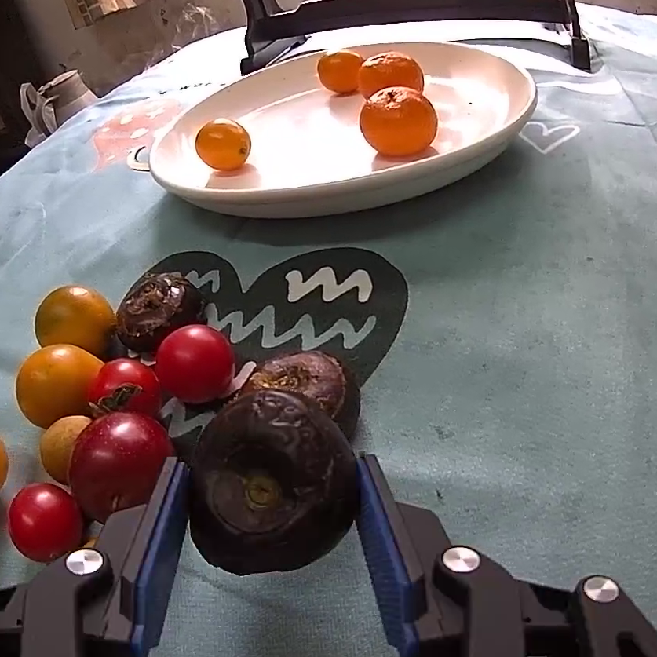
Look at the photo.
Q: Distance from camera: which is greater, the small orange fruit located at (396, 120) or the white plate located at (309, 166)?
Options: the small orange fruit | the white plate
A: the white plate
